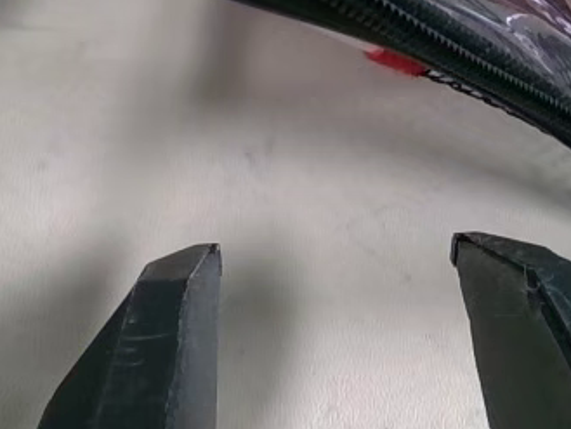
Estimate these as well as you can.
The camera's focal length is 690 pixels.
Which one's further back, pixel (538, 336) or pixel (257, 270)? Pixel (257, 270)
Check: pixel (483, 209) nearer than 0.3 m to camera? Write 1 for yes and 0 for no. 1
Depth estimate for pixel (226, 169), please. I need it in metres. Approx. 0.154 m
